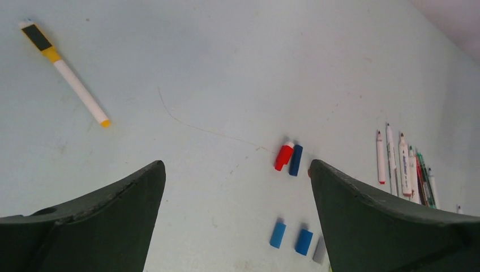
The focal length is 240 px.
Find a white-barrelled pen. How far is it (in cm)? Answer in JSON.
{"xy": [380, 158], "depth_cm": 40.2}
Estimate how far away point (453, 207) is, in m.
0.491
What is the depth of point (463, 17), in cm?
48.8
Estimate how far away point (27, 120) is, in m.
0.217
